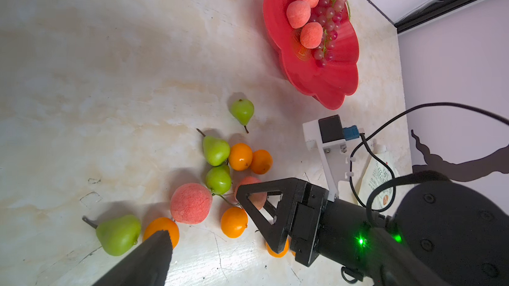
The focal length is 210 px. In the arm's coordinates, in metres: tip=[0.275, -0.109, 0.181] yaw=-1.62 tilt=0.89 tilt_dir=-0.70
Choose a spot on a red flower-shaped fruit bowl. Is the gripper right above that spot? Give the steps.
Red flower-shaped fruit bowl: pixel (329, 82)
Where the gripper would land: (178, 205)
Gap right in the image ≈ 0.277 m
Gap up in the image ≈ 0.191 m
Image right, in the arm's axes = (cos(yaw), sin(yaw)) = (cos(-1.62), sin(-1.62)) = (-0.049, -0.999)
Image up, in the arm's axes = (-sin(yaw), cos(yaw)) = (0.999, -0.049)
Move = gap right × image right + gap up × image up = 0.277 × (-0.049, -0.999) + 0.191 × (0.999, -0.049) = (0.177, -0.286) m
Goal = tip + move = (0.275, -0.109) + (0.177, -0.286) = (0.452, -0.395) m
Length of the move = √(0.177² + (-0.286)²) = 0.336 m
Lined up (within 0.02 m)? 0.336 ≥ 0.02, so no
